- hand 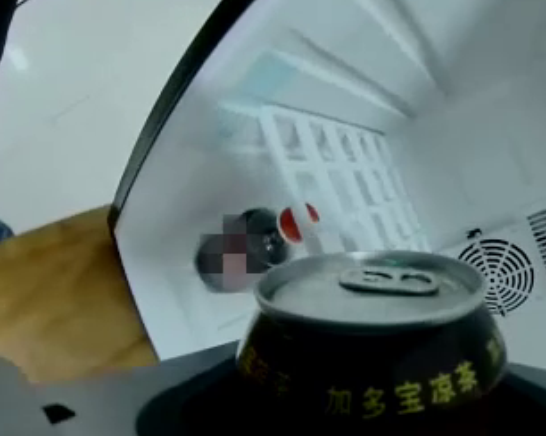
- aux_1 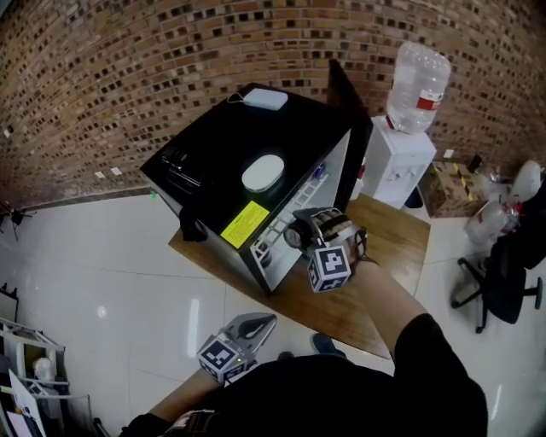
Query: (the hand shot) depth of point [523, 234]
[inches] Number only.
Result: 7
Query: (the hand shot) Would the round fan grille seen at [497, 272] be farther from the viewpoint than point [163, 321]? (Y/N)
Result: N
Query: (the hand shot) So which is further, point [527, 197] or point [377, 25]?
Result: point [527, 197]
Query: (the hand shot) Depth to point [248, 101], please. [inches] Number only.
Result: 6
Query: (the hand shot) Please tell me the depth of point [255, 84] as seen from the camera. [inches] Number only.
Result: 5
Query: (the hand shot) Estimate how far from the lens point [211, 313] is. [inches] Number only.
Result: 12
